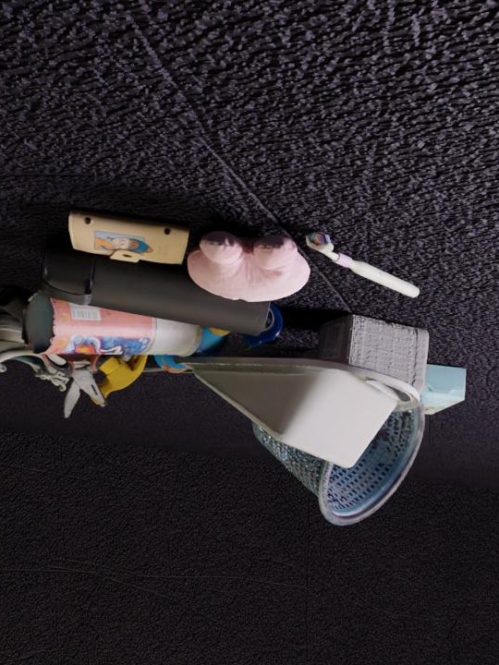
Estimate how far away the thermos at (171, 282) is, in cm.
90.1
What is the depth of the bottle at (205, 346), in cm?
112.3
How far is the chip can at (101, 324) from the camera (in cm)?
98.7
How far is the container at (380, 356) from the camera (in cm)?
107.9
